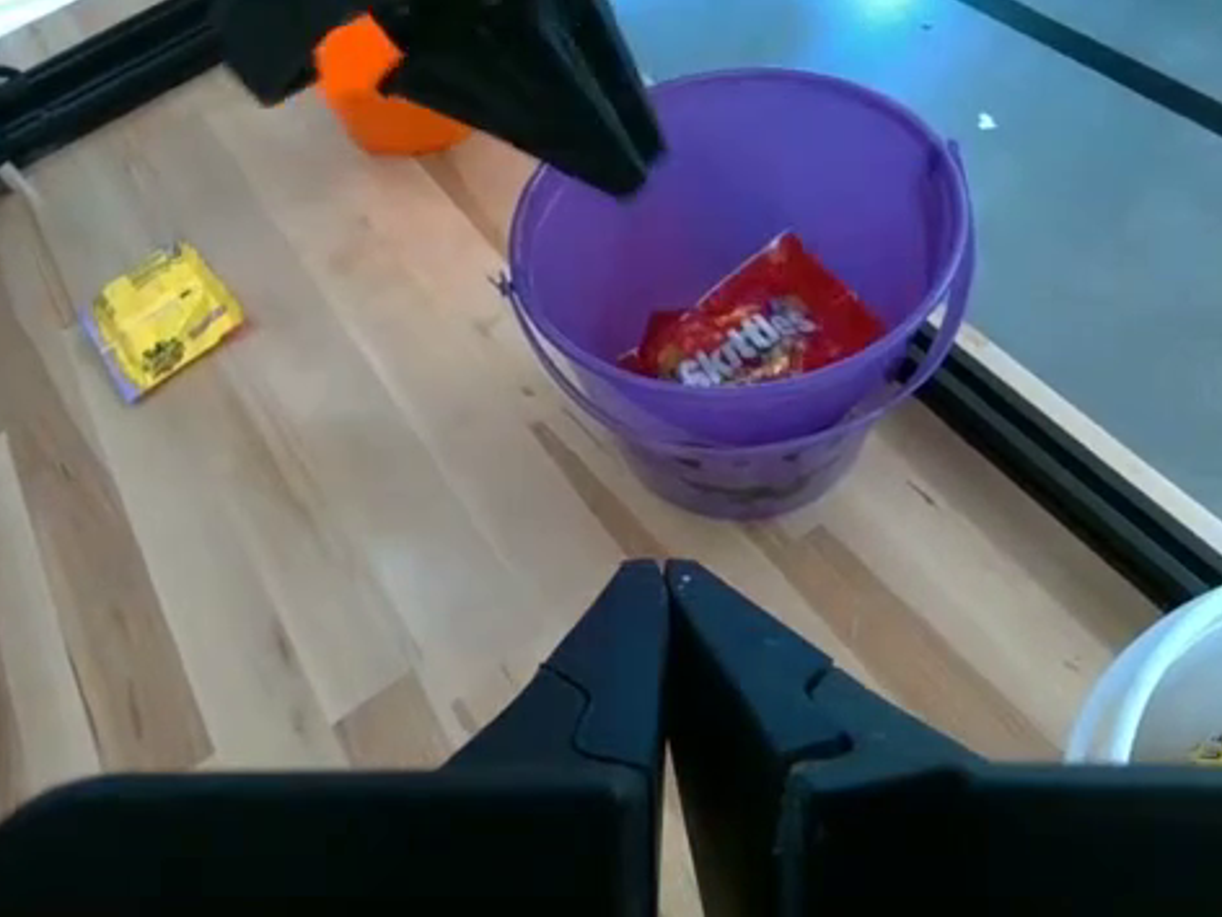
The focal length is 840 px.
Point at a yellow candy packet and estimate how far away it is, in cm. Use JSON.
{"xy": [164, 312], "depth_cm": 45.2}
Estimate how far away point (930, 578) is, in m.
0.319
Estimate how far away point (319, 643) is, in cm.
34.7
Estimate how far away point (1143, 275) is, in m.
1.368
